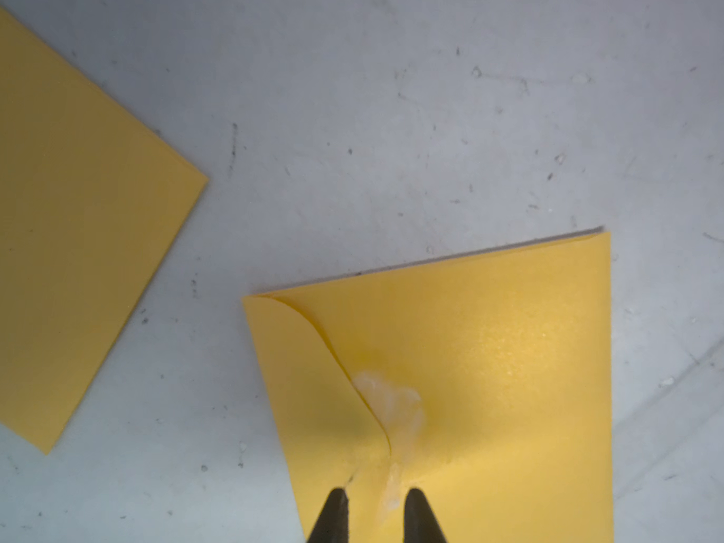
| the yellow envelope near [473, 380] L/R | right |
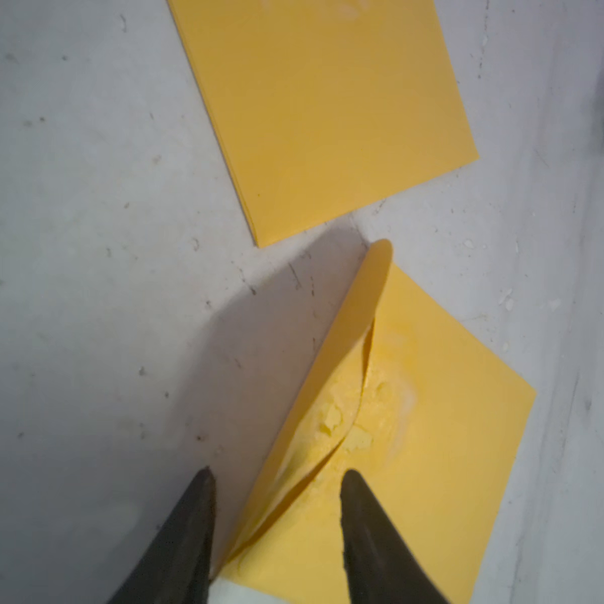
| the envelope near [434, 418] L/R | right |
